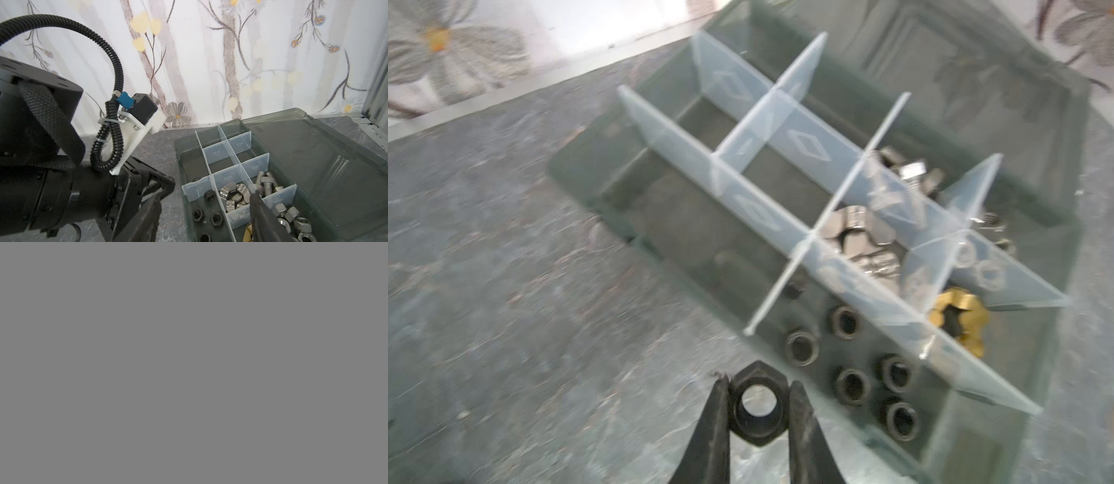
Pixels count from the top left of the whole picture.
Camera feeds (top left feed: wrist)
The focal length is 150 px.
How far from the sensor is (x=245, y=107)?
19.67 inches

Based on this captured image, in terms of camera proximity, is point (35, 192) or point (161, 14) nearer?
point (35, 192)

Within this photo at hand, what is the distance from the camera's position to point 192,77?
0.482 m

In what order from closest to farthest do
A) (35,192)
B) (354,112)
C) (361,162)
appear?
1. (35,192)
2. (361,162)
3. (354,112)

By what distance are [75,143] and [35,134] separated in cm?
2.6

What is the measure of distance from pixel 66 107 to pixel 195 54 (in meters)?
0.378

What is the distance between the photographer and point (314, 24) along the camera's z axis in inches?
13.94

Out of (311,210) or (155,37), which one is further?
(155,37)

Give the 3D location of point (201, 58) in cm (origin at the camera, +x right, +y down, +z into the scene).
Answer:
(2.4, -17.6, 44.9)

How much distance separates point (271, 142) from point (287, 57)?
0.743 ft

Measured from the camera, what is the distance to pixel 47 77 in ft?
0.408

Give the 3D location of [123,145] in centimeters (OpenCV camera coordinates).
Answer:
(-7.6, 2.4, 16.8)

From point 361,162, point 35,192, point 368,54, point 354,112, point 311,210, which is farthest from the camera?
point 354,112

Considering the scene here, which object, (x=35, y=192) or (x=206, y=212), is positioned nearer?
(x=35, y=192)

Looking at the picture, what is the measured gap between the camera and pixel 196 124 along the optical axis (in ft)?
1.868

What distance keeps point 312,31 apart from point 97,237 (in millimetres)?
658

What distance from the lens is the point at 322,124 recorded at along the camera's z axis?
38.7 cm

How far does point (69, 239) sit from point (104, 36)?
0.487 meters

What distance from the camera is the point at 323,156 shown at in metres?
0.324

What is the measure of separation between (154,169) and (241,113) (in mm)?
379

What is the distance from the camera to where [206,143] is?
17.24 inches

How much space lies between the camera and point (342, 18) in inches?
13.27

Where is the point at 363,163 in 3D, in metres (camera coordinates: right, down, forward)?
(0.351, 0.083, 0.291)
